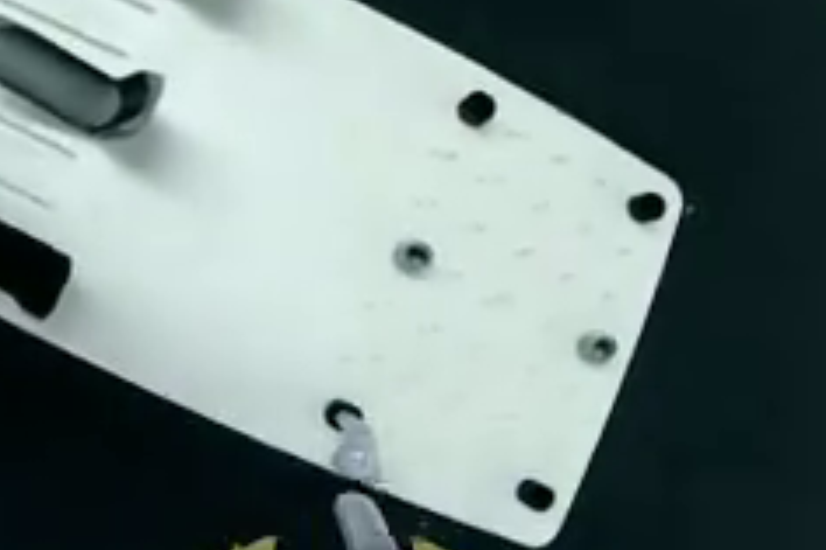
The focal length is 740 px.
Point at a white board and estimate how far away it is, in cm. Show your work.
Pixel: (236, 236)
Opposite edges: (181, 405), (367, 13)
Size in pixels = √((367 - 181)² + (405 - 13)²) = 434 px
True size ≈ 15.7 cm
Depth = focal length × true size / size in pixels = 740 × 15.7 / 434 = 26.8 cm
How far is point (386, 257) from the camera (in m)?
0.260
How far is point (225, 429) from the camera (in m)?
0.254
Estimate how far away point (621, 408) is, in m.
0.284
